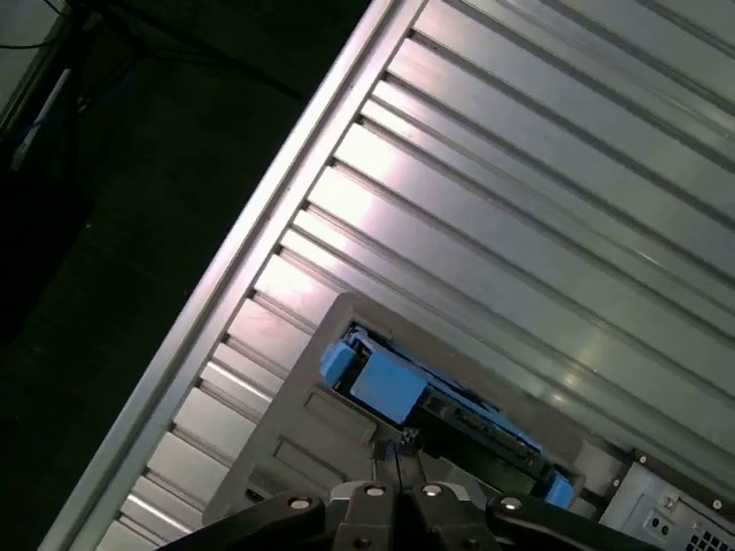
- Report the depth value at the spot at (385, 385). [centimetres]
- 19.1 centimetres
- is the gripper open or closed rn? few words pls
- Looks closed, fingertips together
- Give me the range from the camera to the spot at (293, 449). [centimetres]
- 32.9 centimetres
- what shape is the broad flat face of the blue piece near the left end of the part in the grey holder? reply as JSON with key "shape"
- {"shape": "rectangular"}
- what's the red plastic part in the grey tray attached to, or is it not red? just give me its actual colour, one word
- Blue
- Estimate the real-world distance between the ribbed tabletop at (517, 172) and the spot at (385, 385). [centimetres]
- 23.1 centimetres
